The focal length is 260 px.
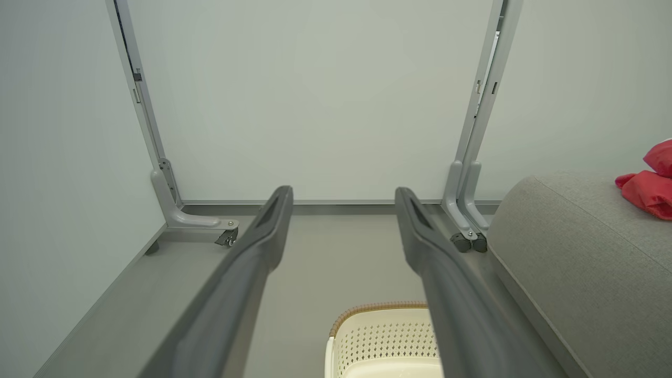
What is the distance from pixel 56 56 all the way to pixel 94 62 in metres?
0.082

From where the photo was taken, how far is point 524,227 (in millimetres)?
560

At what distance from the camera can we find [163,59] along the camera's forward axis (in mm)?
667

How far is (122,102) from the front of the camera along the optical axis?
570mm

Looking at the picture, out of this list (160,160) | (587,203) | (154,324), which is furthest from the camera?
(160,160)

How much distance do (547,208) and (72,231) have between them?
94.0 cm

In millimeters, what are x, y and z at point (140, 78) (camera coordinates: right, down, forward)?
(-528, -277, 675)

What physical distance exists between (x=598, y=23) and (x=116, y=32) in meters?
1.250

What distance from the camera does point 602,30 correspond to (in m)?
0.694

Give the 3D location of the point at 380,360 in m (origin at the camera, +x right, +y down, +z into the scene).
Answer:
(0.089, 0.362, 0.506)

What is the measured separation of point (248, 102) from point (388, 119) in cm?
41.8

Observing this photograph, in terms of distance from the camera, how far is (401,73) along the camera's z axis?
0.730m

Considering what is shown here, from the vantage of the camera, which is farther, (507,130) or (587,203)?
(507,130)

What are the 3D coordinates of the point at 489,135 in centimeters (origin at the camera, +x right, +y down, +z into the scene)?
(49.9, -14.9, 83.1)

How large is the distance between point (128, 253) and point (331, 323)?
521 mm

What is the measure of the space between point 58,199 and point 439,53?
924 millimetres

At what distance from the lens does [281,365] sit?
514mm

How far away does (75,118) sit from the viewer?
0.460 m

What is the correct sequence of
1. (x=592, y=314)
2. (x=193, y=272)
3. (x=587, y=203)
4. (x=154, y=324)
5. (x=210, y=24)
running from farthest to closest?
(x=193, y=272)
(x=210, y=24)
(x=154, y=324)
(x=587, y=203)
(x=592, y=314)

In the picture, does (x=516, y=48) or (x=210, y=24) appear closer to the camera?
(x=210, y=24)

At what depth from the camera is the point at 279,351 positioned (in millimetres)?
536

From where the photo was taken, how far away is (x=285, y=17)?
645mm

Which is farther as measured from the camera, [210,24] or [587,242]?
[210,24]
